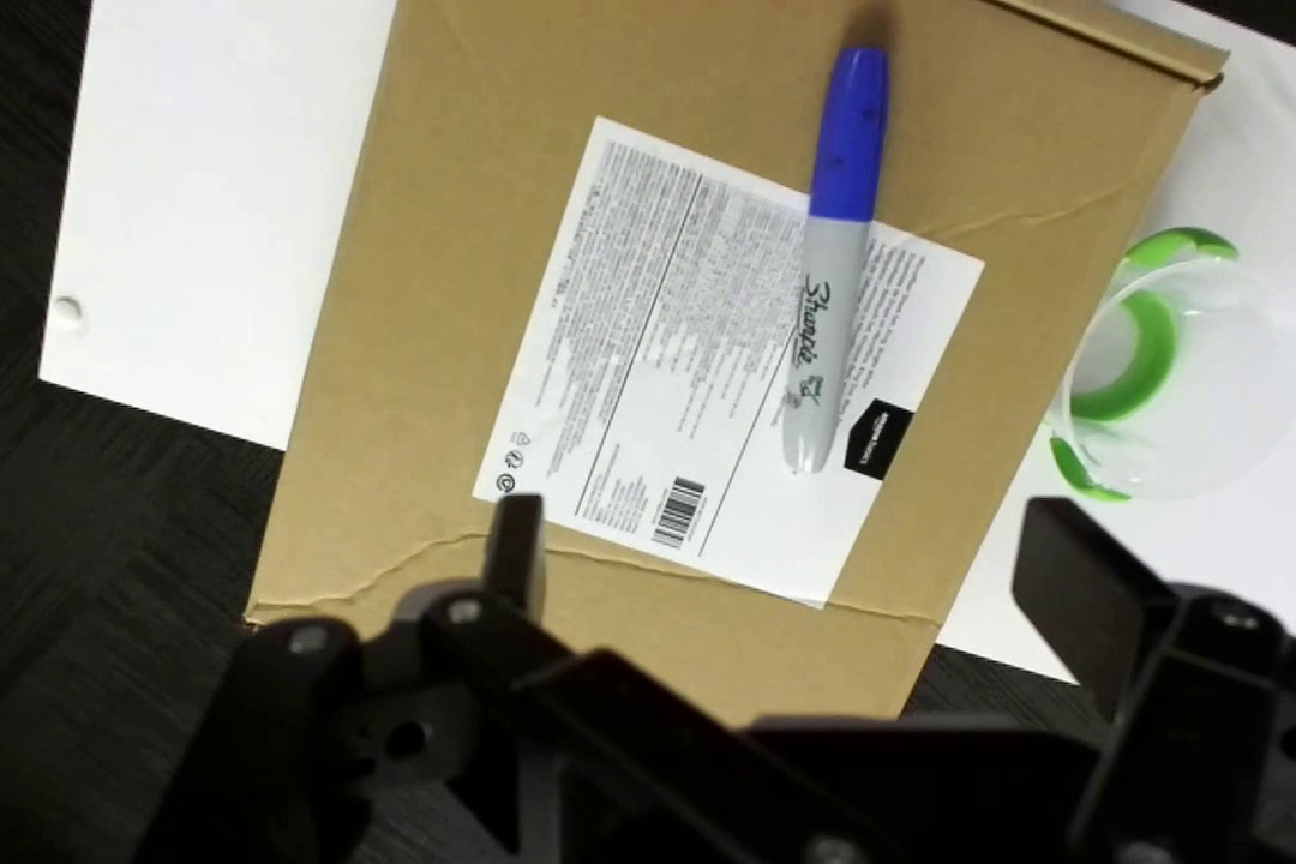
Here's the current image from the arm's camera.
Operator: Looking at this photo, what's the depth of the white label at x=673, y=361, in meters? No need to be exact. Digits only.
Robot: 0.31
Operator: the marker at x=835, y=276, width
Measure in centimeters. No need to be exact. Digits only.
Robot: 2
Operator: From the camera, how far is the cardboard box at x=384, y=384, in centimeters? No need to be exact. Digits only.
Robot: 30
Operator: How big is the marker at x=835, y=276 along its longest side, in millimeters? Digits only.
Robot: 136
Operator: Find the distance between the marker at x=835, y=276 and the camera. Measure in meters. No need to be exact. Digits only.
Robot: 0.28
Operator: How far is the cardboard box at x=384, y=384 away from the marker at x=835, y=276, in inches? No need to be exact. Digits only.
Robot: 6
